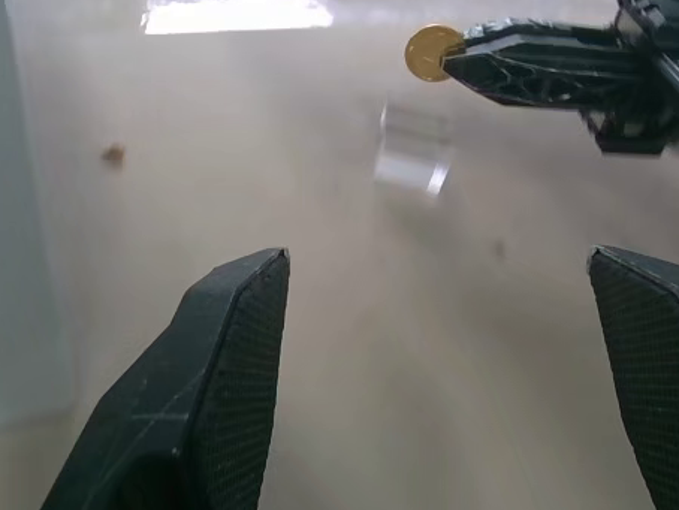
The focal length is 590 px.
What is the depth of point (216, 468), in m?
0.064
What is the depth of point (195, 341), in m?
0.069
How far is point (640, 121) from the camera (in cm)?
23.8
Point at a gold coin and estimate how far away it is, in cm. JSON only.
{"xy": [434, 41], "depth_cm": 23.8}
